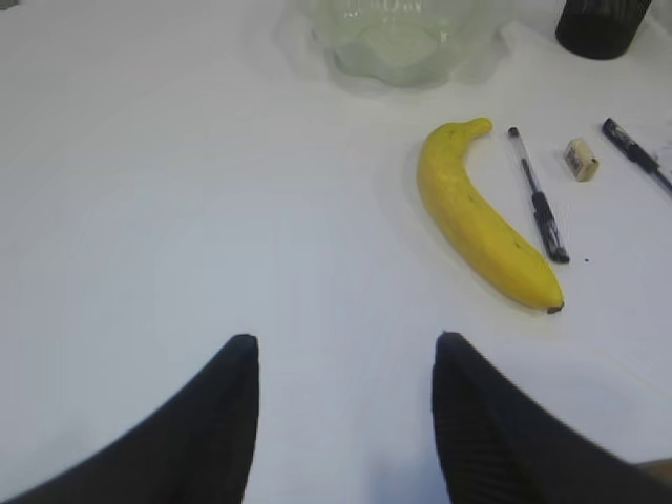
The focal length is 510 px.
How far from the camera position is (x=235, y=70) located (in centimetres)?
54.6

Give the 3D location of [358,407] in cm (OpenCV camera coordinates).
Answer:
(1.5, 11.2, 33.6)

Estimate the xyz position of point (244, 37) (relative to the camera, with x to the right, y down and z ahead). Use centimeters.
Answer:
(-10.3, -22.2, 58.2)

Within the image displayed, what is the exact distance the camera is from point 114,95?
0.519 m

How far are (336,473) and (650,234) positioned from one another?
313 mm

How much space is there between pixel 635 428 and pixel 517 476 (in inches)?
12.70

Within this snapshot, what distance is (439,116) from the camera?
1.665ft

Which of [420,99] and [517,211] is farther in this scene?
[420,99]

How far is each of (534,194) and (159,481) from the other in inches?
16.71

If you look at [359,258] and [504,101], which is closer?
[359,258]

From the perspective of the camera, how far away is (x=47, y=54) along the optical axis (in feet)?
1.827

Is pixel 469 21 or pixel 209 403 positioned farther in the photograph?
pixel 469 21

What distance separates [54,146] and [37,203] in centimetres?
6.8

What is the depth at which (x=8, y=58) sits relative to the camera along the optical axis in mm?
552

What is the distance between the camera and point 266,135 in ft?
1.601

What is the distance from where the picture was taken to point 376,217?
1.413ft

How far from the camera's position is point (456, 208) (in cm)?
39.2

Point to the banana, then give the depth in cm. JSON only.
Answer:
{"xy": [477, 214], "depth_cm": 38.5}
